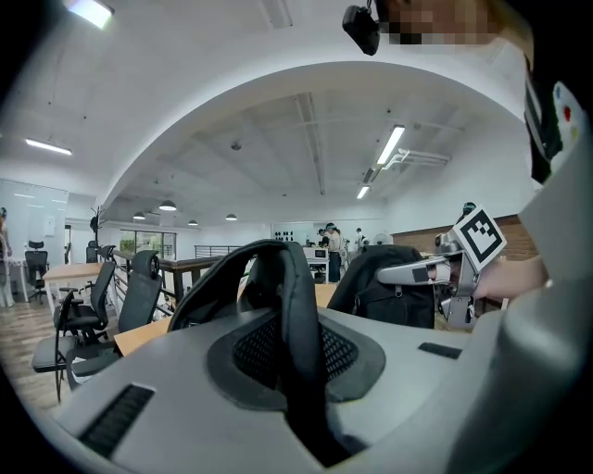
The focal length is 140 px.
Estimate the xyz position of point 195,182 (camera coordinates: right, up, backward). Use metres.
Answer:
(-4.050, 2.223, -4.784)

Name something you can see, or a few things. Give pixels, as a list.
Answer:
- light wooden table (148,335)
- black fabric backpack (384,287)
- black padded shoulder strap (289,278)

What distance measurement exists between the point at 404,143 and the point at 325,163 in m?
2.237

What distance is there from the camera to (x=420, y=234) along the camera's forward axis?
3.653 metres

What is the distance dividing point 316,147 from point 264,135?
1339 millimetres

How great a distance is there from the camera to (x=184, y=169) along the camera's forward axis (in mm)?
3827

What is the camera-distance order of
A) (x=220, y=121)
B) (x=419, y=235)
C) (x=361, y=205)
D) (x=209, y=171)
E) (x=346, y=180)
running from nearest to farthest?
(x=220, y=121), (x=419, y=235), (x=209, y=171), (x=346, y=180), (x=361, y=205)

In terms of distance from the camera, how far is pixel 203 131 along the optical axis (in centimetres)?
246.8

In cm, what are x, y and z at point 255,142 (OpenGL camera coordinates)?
(-103.7, 246.6, -313.2)

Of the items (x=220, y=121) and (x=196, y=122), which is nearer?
(x=196, y=122)

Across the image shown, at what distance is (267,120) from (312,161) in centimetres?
181.0

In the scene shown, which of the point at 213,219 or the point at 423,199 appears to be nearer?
the point at 423,199

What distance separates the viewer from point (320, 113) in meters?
2.141

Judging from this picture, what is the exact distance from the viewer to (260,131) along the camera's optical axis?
2774mm

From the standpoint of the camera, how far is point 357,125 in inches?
92.32

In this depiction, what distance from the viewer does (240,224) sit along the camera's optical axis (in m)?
6.474

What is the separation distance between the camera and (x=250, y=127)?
258.6 cm

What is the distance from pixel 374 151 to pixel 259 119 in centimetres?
298.8
